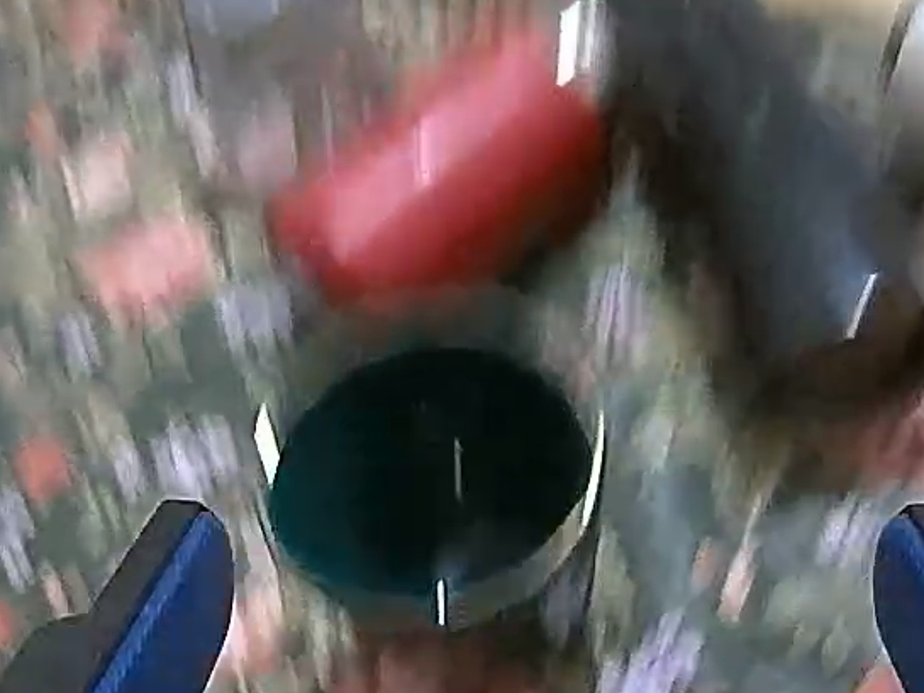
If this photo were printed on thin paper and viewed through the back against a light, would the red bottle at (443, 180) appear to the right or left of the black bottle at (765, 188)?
right

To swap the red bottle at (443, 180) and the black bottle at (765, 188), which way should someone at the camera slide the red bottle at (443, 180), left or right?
right

